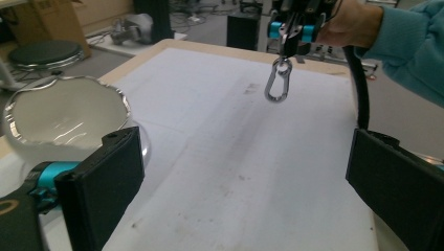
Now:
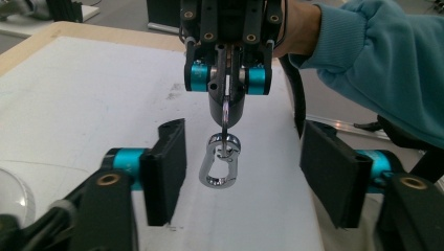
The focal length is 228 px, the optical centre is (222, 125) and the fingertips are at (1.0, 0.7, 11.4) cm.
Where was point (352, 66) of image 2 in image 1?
[413, 57]
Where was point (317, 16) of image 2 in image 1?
[379, 14]
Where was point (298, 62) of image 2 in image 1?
[361, 53]
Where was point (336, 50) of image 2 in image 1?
[397, 43]
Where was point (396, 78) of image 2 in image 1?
out of view
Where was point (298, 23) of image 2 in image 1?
[359, 18]
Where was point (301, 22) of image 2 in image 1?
[362, 18]
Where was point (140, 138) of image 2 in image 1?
[222, 117]
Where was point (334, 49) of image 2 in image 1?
[395, 42]
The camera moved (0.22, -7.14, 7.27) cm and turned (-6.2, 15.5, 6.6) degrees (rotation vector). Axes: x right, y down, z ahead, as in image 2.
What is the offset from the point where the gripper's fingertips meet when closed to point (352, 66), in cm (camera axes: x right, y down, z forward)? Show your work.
Match in image 1: (413, 57)
Lens distortion: small
Corrected for the turn = (413, 57) rotated by (6.2, -15.5, -6.6) degrees = (322, 26)
Shift in y = 26 - 66 = -40 px
Pixels from centre = 26 - 125 = -99 px
Depth = (focal length * move down - pixels from centre * move ahead) / shift = (228 * (-7.14) - (-99) * 7.27) / (-40) = (-1627.92 - (-719.73)) / (-40) = -908.19 / (-40) = 22.7 cm
Right of the camera = (x - centre x) * depth / focal length = (352 - 222) * 22.7 / 228 = 12.9 cm
Down from the camera = (y - centre y) * depth / focal length = (66 - 125) * 22.7 / 228 = -5.9 cm
Offset = (right, down, depth) - fingertips = (12.9, -5.9, 22.7) - (1.0, 0.7, 11.4) = (11.9, -6.6, 11.3) cm
Is that point where the fingertips would close? no
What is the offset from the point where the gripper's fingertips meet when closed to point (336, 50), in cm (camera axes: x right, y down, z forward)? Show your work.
Match in image 1: (397, 43)
Lens distortion: small
Corrected for the turn = (397, 43) rotated by (6.2, -15.5, -6.6) degrees = (309, 14)
Shift in y = 14 - 50 = -36 px
Pixels from centre = 14 - 125 = -111 px
Depth = (focal length * move down - pixels from centre * move ahead) / shift = (228 * (-7.14) - (-111) * 7.27) / (-36) = (-1627.92 - (-806.97)) / (-36) = -820.95 / (-36) = 22.8 cm
Right of the camera: about 11.5 cm
Down from the camera: about -7.6 cm
Offset = (right, down, depth) - fingertips = (11.5, -7.6, 22.8) - (1.0, 0.7, 11.4) = (10.5, -8.3, 11.4) cm
Is that point where the fingertips would close? no
